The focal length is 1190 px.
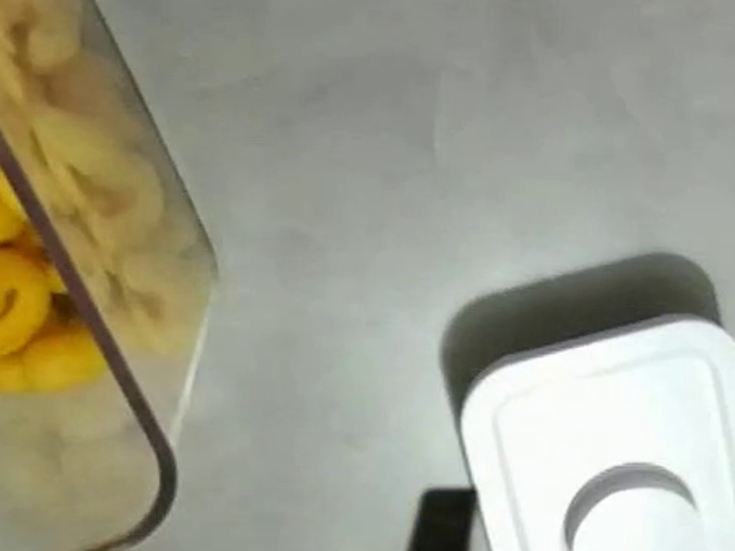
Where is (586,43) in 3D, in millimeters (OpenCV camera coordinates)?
(74, -79, 407)

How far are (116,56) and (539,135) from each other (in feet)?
0.453

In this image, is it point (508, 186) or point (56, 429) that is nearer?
point (508, 186)

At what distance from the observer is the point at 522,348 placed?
44.5 cm

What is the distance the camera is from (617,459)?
1.482 ft

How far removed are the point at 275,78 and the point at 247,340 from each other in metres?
0.094

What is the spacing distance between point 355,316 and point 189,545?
4.54 inches

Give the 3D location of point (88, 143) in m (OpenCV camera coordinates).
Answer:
(-0.071, -0.034, 0.340)

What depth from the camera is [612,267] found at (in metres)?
0.433

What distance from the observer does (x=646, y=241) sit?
42.9 centimetres

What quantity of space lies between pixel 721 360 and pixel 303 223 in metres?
0.157

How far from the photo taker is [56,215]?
11.07 inches

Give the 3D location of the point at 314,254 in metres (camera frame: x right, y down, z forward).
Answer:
(-0.017, -0.007, 0.434)

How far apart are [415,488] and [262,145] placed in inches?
5.59

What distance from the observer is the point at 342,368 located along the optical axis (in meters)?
0.448

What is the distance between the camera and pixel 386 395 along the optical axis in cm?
45.1

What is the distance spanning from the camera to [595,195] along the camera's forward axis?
0.424 metres

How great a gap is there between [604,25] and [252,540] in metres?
0.235

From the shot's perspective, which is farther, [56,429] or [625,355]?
[56,429]

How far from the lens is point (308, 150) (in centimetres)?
42.2
